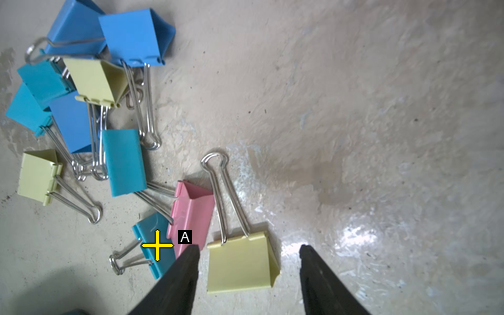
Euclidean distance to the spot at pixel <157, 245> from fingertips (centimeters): 9.8
